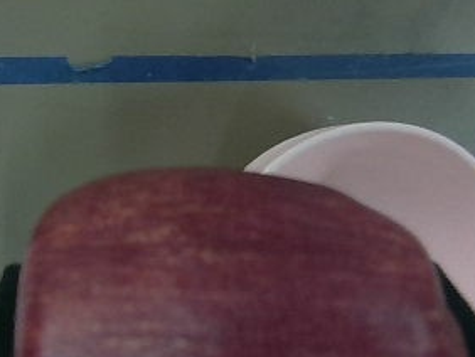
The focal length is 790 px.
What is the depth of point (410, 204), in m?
0.306
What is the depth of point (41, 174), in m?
0.293
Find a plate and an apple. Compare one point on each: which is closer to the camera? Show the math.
Plate: at (403, 170), depth ~ 29.5 cm
Apple: at (241, 344), depth ~ 11.3 cm
Compare the depths: 11.3 < 29.5
Closer: apple
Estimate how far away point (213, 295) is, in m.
0.118
